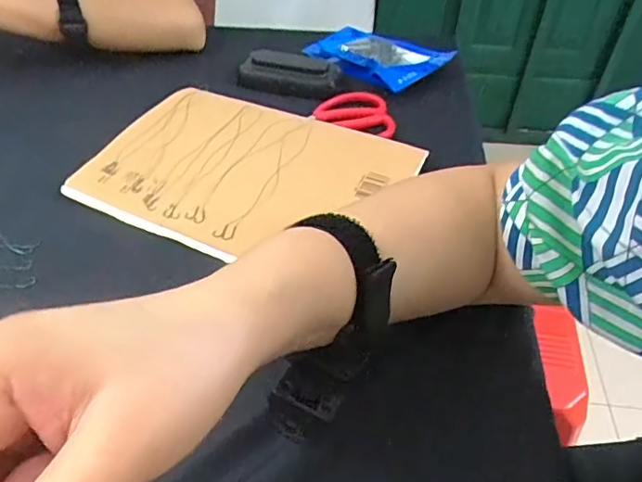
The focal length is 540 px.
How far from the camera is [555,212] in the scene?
10.59 inches

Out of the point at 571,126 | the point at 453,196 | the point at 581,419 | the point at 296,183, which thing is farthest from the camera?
the point at 581,419

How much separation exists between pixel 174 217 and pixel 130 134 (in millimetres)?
115

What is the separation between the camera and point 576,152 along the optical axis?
276mm

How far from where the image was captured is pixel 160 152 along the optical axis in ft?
1.56

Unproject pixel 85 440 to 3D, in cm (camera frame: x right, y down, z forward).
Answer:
(-6.2, 5.2, 14.1)

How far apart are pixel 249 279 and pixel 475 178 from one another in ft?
0.65

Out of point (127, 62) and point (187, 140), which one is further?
point (127, 62)

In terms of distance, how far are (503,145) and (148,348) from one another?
188.2 cm

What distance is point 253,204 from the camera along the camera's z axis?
44.2 cm

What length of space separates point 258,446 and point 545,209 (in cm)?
19.2

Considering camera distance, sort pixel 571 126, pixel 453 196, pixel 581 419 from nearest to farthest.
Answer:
pixel 571 126
pixel 453 196
pixel 581 419

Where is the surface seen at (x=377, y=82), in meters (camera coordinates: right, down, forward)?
(0.060, -0.170, 0.576)

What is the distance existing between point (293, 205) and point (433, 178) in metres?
0.16

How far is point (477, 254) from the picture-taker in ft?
1.02

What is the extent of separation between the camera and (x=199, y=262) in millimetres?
415

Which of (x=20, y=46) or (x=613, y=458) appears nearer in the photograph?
(x=613, y=458)

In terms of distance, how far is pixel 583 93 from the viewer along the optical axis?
6.168 feet

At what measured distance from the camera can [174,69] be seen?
2.021 ft

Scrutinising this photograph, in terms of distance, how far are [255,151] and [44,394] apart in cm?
34.3

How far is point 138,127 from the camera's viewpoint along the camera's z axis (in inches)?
19.59

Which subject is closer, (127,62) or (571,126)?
(571,126)

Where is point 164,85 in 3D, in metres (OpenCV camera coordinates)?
(-0.180, -0.179, 0.618)
